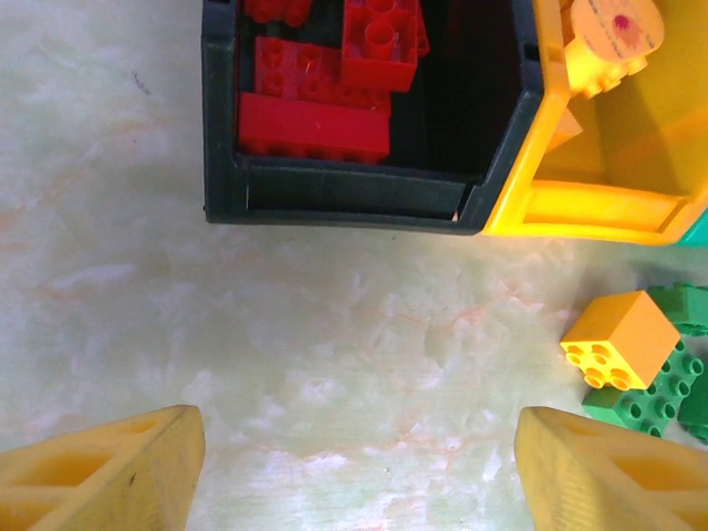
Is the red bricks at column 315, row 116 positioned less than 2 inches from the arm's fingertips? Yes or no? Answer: No
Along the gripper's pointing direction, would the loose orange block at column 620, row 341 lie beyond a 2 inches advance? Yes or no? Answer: Yes
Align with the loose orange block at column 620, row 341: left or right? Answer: Right
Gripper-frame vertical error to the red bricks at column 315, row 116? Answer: Up: 1.5 inches
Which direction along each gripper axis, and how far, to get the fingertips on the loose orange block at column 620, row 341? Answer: Right: 5.0 inches / down: 2.4 inches / forward: 3.9 inches
